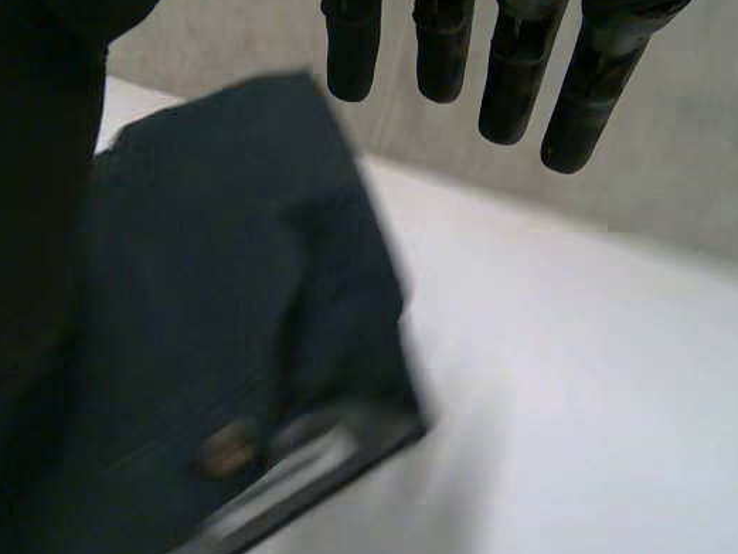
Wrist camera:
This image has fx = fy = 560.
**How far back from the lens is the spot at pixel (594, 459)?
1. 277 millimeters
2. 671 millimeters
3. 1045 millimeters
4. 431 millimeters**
4

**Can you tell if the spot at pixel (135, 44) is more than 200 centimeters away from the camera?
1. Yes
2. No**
2

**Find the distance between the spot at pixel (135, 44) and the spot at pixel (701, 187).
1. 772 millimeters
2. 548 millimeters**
1

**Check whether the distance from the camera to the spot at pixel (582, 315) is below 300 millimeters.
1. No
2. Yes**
1

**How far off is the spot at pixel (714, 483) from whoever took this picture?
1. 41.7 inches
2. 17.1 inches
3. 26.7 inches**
2

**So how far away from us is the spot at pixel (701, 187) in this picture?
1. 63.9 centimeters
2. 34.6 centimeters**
1

